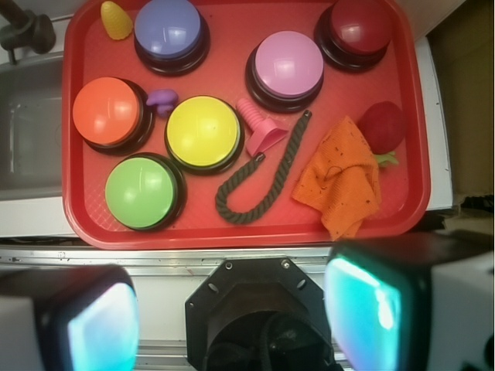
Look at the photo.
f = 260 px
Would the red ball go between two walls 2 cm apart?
no
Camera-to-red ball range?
25.3 cm
